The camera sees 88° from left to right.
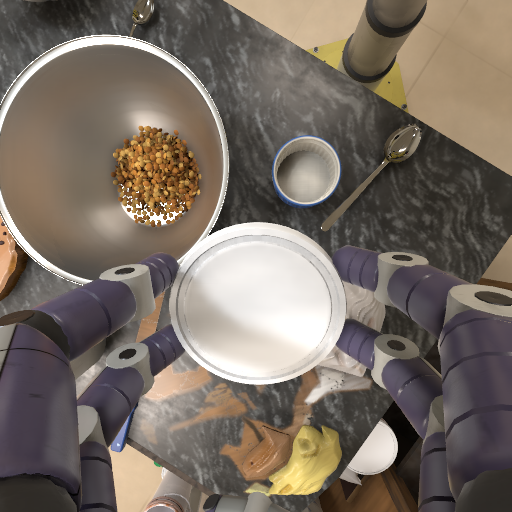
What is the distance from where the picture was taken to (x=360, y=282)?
6.58 inches

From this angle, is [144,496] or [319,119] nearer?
[319,119]

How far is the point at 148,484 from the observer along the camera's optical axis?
1.429m

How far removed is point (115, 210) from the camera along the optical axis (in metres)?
0.394

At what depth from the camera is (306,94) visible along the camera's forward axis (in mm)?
381

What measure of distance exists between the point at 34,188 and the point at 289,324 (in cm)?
34.8

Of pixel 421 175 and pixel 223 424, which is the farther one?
pixel 223 424

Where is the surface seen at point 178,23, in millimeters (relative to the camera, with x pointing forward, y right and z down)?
(384, -112, -337)

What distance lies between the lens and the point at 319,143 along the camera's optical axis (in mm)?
346

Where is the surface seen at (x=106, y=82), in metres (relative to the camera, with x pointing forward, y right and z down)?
(0.319, -0.180, -0.209)

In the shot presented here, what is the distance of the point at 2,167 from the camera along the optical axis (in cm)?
29.1

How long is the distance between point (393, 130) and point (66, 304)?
43.1 centimetres

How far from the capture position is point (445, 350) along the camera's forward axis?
89mm

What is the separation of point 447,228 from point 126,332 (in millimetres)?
507

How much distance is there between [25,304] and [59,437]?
0.488 m

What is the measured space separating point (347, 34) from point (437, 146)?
1.241 metres

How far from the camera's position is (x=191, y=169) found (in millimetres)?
375

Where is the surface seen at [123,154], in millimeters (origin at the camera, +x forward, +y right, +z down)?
(379, -190, -145)

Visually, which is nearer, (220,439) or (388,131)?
(388,131)

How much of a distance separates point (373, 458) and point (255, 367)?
37.25 inches

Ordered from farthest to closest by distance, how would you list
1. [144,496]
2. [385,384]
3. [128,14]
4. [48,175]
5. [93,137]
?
[144,496] > [128,14] > [93,137] > [48,175] > [385,384]

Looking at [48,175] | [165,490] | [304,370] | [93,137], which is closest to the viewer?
[304,370]

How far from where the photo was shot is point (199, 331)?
7.66 inches
